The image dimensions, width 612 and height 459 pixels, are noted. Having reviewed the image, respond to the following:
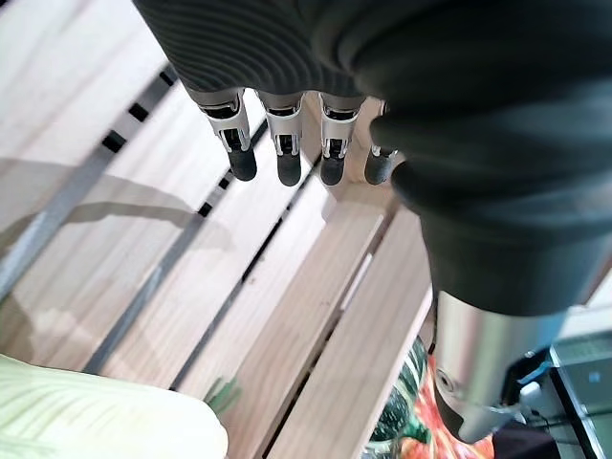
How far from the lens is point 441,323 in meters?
0.080

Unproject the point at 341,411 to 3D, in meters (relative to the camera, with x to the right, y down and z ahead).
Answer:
(0.026, 0.146, 0.269)

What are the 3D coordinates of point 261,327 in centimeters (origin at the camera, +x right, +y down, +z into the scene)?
(-5.6, 8.9, 33.4)

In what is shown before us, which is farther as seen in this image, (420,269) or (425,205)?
(420,269)

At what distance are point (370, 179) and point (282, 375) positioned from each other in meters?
0.228

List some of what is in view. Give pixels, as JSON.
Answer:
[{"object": "dark ribbed cover", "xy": [288, 43]}]

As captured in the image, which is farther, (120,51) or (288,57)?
(120,51)

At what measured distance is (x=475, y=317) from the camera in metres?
0.069

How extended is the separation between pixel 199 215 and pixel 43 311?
114 millimetres

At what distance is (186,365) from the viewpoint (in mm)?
280

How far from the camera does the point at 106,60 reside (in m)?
0.170

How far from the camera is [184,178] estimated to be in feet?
0.735

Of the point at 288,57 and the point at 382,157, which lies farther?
the point at 382,157

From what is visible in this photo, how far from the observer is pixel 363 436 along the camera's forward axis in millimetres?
256

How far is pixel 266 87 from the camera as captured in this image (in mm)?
86

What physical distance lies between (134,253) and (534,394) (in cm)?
23.1

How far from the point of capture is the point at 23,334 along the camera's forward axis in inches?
7.10

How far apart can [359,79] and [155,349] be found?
266 millimetres
